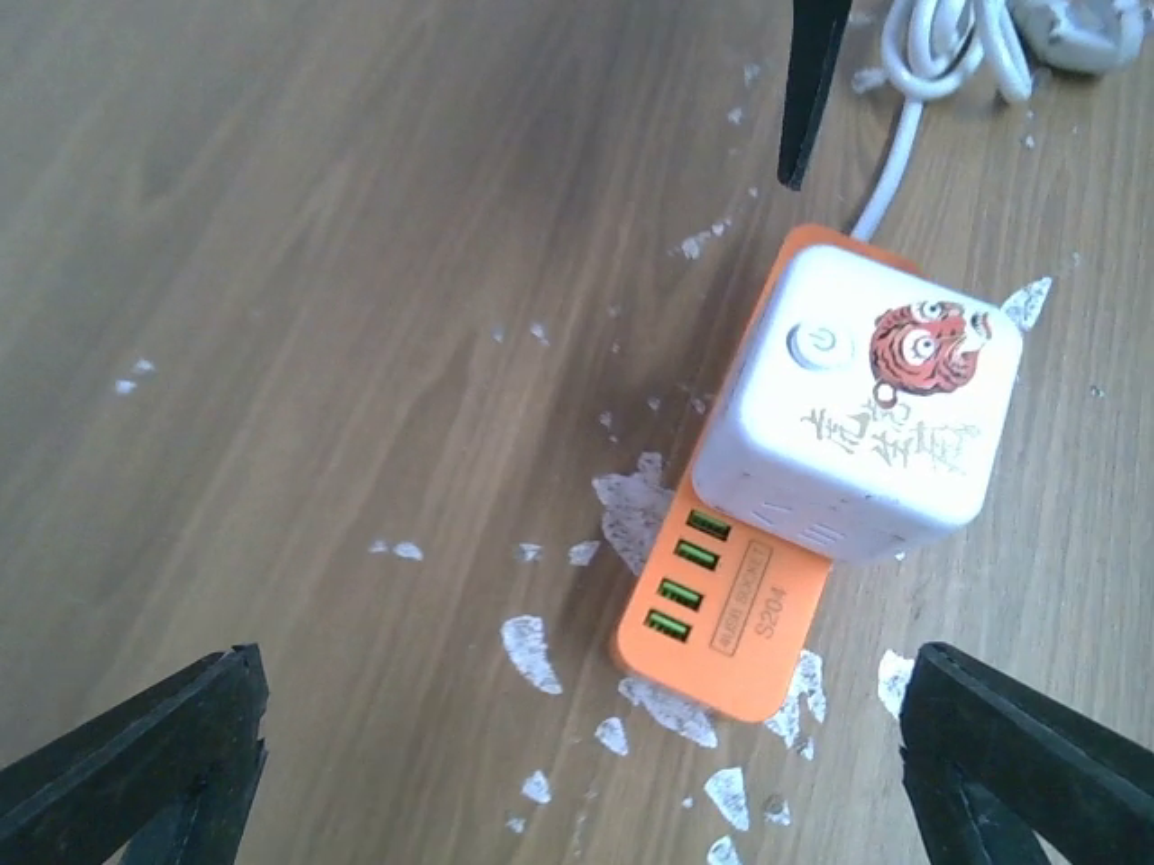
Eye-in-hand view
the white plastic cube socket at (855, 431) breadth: 6 centimetres
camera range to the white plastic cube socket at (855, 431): 15 centimetres
